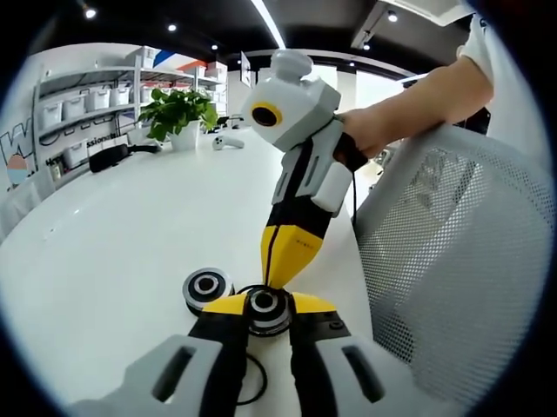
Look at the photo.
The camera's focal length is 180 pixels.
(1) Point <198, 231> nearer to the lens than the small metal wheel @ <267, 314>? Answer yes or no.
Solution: No.
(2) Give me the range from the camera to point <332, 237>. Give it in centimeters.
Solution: 22.1
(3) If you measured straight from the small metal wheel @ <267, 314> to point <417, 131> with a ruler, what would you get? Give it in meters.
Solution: 0.264
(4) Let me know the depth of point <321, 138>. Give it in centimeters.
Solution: 14.1
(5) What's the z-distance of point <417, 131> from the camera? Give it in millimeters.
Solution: 168
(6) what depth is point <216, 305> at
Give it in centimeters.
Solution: 9.0
